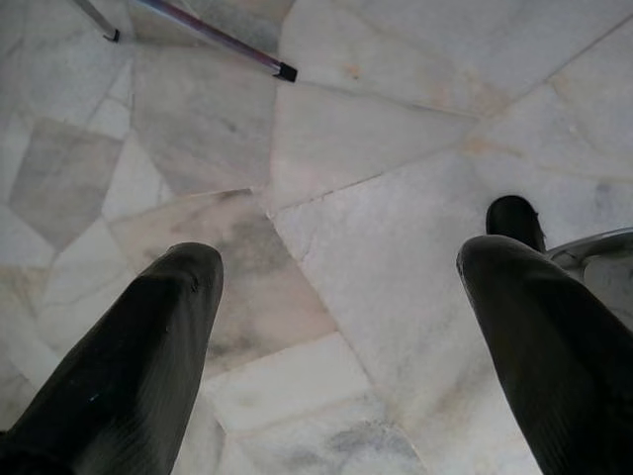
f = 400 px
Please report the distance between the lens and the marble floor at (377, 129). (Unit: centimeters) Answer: roughly 63.3 centimeters
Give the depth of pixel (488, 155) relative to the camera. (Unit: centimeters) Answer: roughly 59.3 centimeters
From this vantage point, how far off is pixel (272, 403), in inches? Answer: roughly 27.8 inches
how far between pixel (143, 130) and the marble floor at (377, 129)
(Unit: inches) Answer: roughly 17.7 inches
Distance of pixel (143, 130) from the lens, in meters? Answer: roughly 0.768 meters
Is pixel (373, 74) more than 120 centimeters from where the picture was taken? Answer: no
